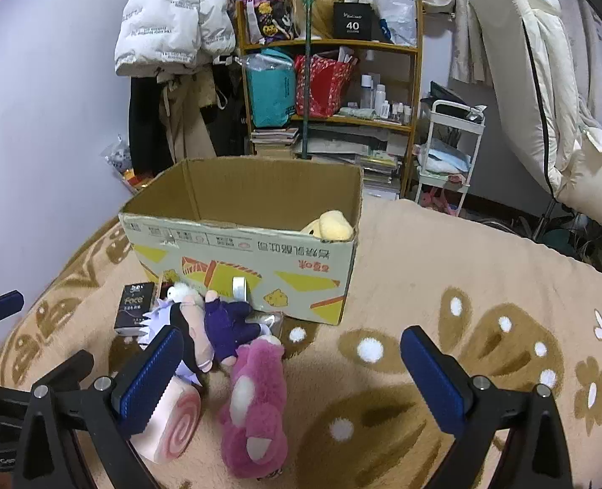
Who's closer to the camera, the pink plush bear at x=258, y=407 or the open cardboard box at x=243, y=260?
pink plush bear

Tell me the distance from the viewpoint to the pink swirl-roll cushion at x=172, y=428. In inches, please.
5.6

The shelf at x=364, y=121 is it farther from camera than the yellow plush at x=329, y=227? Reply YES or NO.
YES

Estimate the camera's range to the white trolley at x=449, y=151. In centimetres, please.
84.3

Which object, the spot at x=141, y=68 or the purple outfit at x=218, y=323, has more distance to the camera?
spot at x=141, y=68

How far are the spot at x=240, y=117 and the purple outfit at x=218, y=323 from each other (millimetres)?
1111

